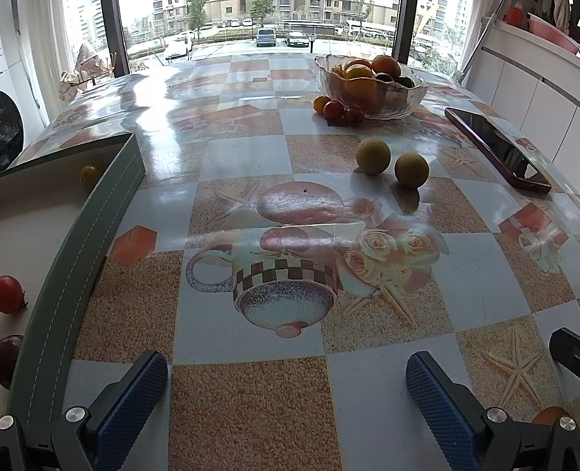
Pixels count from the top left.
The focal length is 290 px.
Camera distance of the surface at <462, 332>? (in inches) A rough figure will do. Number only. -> 5
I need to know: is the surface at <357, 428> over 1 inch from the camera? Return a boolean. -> true
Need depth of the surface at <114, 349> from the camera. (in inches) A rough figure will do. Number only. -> 4
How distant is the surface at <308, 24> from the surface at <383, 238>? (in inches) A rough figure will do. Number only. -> 121
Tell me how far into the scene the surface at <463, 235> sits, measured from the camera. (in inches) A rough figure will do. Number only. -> 6
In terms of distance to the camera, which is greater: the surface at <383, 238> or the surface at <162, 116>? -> surface at <162, 116>
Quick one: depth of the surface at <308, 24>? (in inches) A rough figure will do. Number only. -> 93
